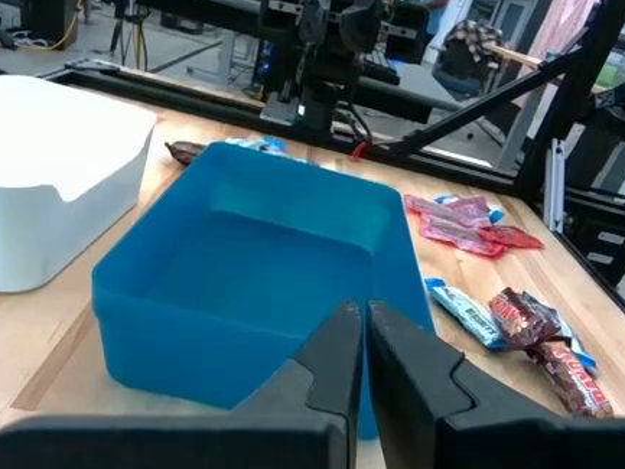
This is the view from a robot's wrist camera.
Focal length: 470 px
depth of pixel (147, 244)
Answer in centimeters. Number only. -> 30.7
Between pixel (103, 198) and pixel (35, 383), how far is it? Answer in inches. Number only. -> 6.0
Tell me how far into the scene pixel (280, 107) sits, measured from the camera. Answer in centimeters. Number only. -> 77.0
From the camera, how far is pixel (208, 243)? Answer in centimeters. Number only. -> 40.6
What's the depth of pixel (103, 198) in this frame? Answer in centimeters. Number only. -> 35.5
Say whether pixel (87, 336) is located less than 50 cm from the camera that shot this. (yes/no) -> yes
